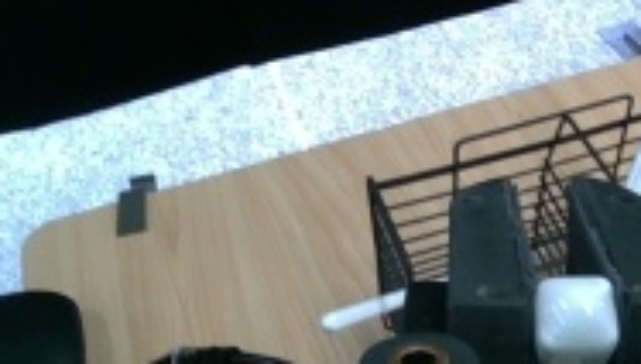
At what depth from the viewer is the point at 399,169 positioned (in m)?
0.595

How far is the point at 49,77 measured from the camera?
135.6cm

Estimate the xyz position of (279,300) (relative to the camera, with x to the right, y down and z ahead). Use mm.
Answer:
(-25, 80, 520)

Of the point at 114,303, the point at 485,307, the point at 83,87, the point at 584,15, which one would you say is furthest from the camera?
the point at 584,15

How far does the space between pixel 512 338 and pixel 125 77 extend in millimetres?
1388

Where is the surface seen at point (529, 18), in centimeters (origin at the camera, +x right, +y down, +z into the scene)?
(51.1, -40.0, 177.3)

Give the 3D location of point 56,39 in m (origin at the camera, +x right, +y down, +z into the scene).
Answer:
(-0.412, -0.228, 1.311)

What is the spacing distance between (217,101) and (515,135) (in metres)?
1.171

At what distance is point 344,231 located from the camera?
21.86 inches

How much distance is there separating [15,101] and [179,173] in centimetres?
32.5

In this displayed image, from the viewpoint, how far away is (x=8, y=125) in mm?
1399

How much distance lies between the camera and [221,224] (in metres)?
0.578

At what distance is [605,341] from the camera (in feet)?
0.242

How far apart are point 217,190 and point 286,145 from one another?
0.973 metres

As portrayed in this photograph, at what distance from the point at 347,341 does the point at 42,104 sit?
1048mm

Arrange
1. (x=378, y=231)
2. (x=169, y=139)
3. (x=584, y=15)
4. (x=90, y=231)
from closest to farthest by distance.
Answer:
(x=378, y=231), (x=90, y=231), (x=169, y=139), (x=584, y=15)

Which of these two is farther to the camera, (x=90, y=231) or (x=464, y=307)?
(x=90, y=231)

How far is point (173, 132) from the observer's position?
1.660m

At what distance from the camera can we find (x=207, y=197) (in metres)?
0.602

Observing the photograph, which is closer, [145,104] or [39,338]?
[39,338]

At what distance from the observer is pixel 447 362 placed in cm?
6.8

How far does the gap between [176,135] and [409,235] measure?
3.846ft

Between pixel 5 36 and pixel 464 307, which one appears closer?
pixel 464 307
